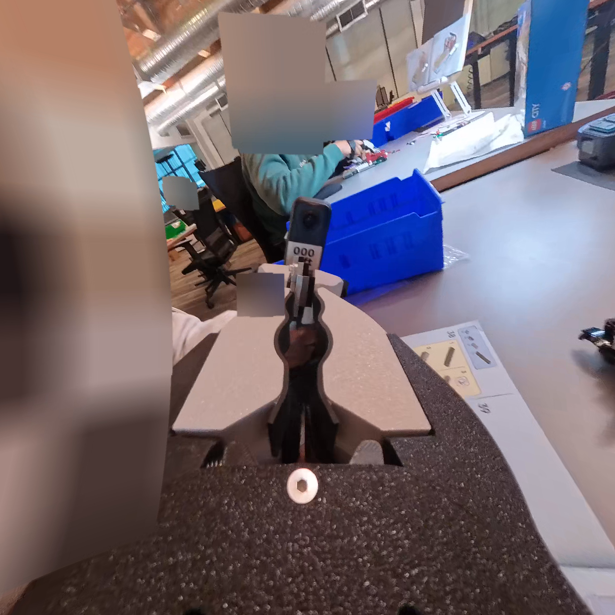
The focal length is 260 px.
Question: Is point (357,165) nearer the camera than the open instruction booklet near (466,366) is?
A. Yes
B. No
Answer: B. No

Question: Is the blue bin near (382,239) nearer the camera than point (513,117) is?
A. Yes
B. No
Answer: A. Yes

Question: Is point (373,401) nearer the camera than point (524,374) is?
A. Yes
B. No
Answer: A. Yes

